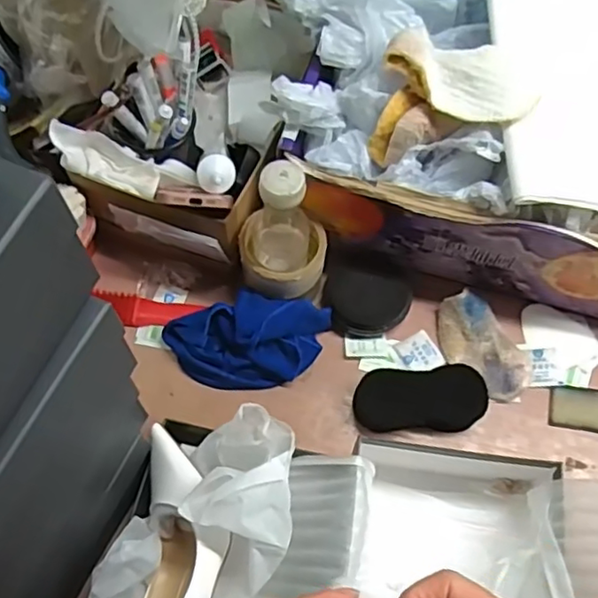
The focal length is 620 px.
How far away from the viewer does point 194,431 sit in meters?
0.617

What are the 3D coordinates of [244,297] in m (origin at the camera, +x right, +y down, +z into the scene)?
(-0.057, -0.001, 0.654)

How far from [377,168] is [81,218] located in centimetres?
31.5

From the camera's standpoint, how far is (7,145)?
2.091 feet

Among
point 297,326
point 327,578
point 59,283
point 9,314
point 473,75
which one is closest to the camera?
point 9,314

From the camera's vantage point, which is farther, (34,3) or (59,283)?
(34,3)

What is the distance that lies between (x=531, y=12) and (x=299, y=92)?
22.0cm

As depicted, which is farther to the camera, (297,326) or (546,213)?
(297,326)

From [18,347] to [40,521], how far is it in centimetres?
14.7

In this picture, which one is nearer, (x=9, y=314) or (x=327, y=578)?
(x=9, y=314)

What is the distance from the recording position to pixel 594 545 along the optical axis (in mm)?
482

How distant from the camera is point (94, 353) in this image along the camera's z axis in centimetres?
38.5

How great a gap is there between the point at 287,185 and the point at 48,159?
10.84 inches

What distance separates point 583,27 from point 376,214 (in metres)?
0.252

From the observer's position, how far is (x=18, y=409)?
0.348 meters

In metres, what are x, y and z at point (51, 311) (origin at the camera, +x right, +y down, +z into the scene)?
(-0.141, 0.007, 0.349)

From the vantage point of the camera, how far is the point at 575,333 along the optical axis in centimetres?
68.4

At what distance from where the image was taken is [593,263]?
0.601 meters

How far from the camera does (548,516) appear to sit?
1.703ft

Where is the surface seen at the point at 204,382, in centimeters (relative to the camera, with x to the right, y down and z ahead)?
(-10.1, 8.9, 64.9)

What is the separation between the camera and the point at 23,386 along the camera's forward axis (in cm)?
34.6

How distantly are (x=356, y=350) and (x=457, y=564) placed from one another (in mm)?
238

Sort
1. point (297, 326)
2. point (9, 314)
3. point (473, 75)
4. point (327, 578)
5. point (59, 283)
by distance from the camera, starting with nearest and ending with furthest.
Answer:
1. point (9, 314)
2. point (59, 283)
3. point (327, 578)
4. point (473, 75)
5. point (297, 326)
